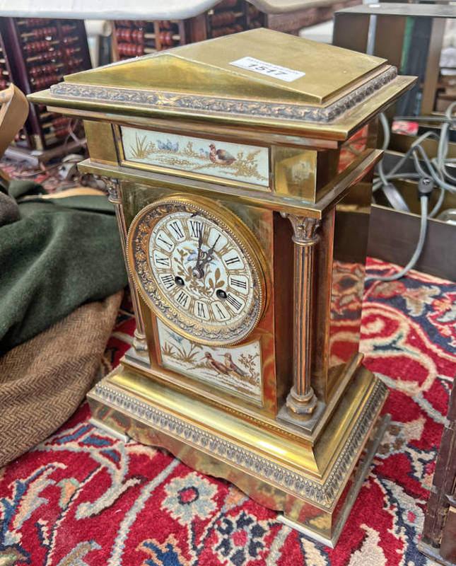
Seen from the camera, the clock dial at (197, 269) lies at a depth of 0.62 m.
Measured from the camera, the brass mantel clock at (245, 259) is 0.59 m away.
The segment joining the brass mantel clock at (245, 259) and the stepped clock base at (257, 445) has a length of 0.17 m.
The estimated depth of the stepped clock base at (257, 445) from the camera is 0.66 m.
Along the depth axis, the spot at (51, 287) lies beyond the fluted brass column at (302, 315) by 0.23 m.
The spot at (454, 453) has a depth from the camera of 0.57 m.
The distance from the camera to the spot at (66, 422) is 0.77 m.
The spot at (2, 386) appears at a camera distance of 0.73 m.
